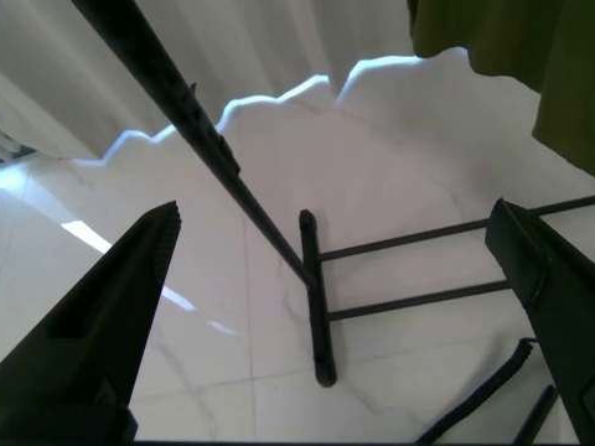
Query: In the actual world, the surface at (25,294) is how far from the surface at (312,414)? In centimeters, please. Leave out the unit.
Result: 90.9
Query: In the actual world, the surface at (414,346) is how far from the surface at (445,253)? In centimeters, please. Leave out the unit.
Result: 21.4
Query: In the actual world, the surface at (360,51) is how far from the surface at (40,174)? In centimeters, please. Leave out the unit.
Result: 114.2
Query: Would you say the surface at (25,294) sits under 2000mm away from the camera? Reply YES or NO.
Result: YES.
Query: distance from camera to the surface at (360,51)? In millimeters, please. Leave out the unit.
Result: 1156
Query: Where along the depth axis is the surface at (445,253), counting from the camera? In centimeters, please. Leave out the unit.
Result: 88.1
